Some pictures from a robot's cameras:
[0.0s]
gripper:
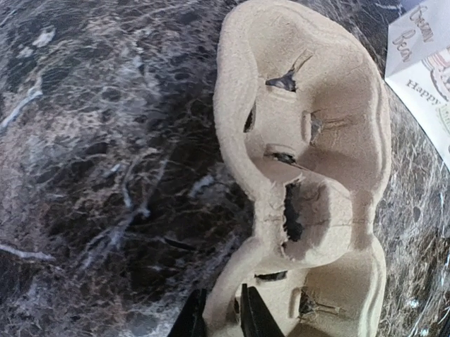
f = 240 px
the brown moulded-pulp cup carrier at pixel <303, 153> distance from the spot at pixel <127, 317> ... 13 centimetres.
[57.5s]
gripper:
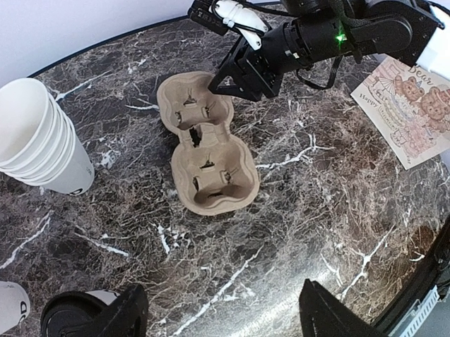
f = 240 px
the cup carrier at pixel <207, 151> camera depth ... 33 centimetres.
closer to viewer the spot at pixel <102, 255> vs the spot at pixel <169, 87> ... The spot at pixel <102, 255>.
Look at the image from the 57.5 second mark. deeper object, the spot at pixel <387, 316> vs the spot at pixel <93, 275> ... The spot at pixel <387, 316>.
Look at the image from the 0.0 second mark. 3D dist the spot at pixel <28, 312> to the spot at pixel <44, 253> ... 4 centimetres.
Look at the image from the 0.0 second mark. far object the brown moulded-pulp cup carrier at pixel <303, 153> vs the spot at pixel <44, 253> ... The brown moulded-pulp cup carrier at pixel <303, 153>.
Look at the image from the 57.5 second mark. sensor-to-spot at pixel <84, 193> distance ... 31 centimetres.
